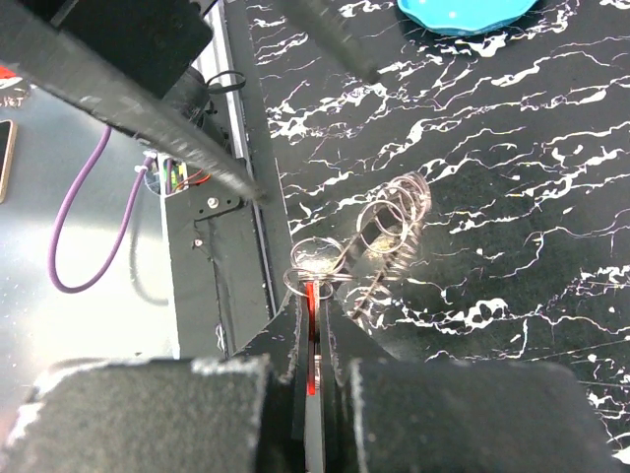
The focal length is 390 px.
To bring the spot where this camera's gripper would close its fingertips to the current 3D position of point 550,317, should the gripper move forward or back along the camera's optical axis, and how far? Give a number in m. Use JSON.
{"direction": "forward", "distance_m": 0.216}

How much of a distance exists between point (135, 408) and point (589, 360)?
422 mm

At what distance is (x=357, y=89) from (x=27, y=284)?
1.779 ft

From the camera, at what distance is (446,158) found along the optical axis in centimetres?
43.6

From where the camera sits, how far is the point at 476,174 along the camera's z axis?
0.422 meters

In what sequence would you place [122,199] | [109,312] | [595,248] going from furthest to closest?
[122,199] → [109,312] → [595,248]

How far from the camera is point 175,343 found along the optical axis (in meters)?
0.463

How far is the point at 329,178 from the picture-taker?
1.538 feet

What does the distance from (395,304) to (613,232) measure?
8.76 inches

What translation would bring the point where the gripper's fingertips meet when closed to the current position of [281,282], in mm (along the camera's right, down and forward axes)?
(-43, 30, 307)

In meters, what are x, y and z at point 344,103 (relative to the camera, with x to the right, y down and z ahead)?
(0.032, -0.175, 0.492)

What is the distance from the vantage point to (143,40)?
0.478 ft

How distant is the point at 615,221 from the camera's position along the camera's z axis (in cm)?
37.3

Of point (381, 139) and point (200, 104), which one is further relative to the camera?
point (381, 139)

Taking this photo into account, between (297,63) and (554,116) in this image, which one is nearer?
(554,116)

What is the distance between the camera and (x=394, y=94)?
476 millimetres

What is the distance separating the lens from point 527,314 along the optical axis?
0.372m

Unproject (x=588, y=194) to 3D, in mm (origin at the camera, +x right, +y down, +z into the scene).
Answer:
(272, -47, 386)

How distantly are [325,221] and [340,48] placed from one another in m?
0.325

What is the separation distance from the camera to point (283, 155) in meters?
0.497

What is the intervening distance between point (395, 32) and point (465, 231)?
284mm

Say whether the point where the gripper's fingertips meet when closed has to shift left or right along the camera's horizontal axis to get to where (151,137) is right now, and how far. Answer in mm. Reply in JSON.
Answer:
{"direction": "left", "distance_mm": 53}

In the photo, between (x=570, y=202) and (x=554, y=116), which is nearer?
(x=570, y=202)

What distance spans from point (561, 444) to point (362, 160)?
44.9 centimetres

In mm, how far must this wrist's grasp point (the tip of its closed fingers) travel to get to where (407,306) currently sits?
276

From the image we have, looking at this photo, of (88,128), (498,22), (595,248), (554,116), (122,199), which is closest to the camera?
(595,248)

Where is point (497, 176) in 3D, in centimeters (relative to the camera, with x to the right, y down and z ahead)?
(19.3, -6.9, 41.5)
